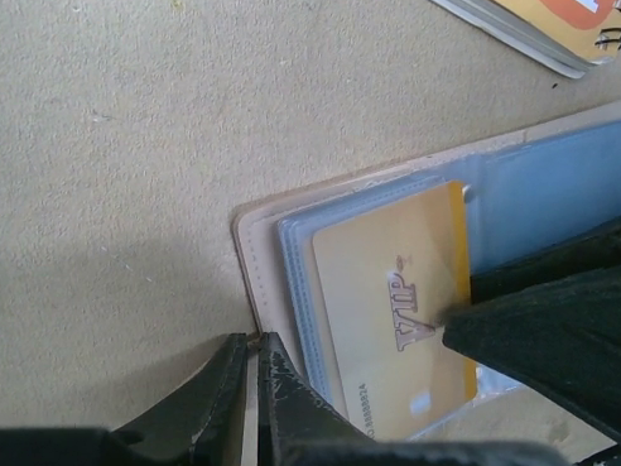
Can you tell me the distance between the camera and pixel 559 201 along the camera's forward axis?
0.175 metres

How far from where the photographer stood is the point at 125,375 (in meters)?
0.137

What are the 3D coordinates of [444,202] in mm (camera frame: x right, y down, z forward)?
(42, -9, 156)

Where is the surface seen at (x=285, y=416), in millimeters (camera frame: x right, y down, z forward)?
(-4, 32, 84)

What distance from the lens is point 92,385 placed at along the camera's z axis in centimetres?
13.4

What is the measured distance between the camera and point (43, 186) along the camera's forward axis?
0.117m

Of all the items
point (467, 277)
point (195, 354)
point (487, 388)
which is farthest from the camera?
point (487, 388)

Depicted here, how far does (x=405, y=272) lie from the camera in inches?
6.15

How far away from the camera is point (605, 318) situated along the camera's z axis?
0.415ft

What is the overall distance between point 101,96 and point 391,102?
0.270 feet

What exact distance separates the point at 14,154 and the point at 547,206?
164 mm

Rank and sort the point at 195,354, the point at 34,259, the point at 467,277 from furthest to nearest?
the point at 467,277, the point at 195,354, the point at 34,259

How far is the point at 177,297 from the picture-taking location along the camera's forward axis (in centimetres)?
13.8

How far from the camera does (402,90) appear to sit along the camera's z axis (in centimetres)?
15.1

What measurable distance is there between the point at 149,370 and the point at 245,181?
0.204 feet

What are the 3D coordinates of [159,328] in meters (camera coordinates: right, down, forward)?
(-0.044, 0.028, 0.138)

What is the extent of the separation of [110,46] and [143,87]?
1.2cm

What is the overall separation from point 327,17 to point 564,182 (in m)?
0.099

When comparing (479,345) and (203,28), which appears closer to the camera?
(203,28)

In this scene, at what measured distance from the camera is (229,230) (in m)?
0.140

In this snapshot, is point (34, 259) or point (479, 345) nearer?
point (34, 259)

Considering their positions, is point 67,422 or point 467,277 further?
point 467,277

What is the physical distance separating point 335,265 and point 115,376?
7.2 centimetres
